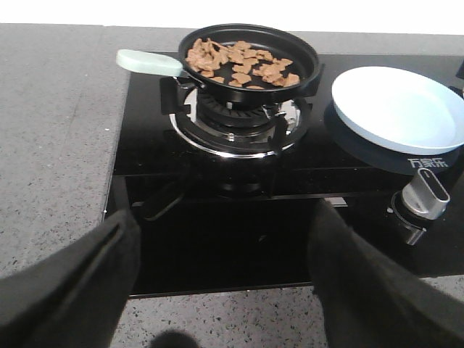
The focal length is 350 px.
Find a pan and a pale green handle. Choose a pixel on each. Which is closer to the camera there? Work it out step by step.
Pan: at (284, 45), depth ≈ 46.2 cm
Pale green handle: at (141, 61), depth ≈ 32.3 cm
Compare the depths: 32.3 < 46.2
Closer: pale green handle
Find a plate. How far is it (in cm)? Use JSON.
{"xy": [396, 108], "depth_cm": 49.4}
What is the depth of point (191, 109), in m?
0.443
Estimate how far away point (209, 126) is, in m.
0.429
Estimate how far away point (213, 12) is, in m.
0.656
